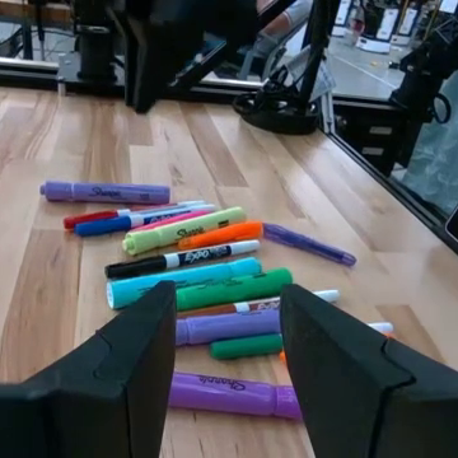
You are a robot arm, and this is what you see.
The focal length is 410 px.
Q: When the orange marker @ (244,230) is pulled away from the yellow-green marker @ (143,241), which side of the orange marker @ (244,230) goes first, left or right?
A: right
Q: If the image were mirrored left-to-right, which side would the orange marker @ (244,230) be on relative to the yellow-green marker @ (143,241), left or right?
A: left
